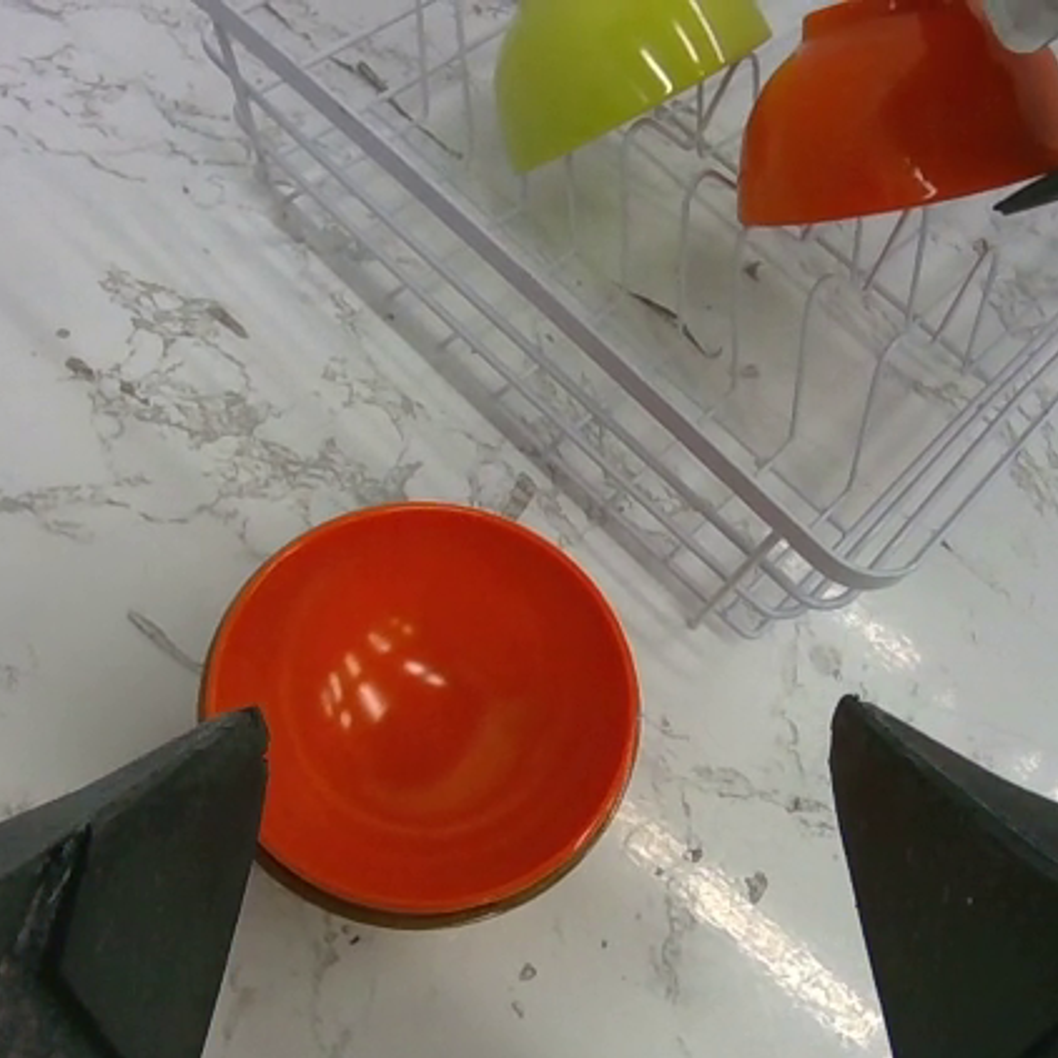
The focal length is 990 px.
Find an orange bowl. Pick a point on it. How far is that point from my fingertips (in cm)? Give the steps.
Where the fingertips would meet: pixel (545, 728), depth ≈ 14.9 cm
Orange bowl: pixel (432, 663), depth ≈ 29.2 cm
Ahead = object depth - fingertip depth = 29.2 - 14.9 = 14.3 cm
Right of the fingertips ≈ -3.5 cm
Down from the fingertips ≈ -0.1 cm
Straight-line distance = √(ahead² + right² + down²) = √(14.3² + (-3.5)² + (-0.1)²) = 14.7 cm
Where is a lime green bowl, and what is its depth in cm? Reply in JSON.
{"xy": [582, 63], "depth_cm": 34.1}
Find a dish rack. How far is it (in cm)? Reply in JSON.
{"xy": [778, 407], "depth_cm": 42.3}
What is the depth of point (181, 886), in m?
0.12
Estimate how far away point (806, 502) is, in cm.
40.7
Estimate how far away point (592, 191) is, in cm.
44.9
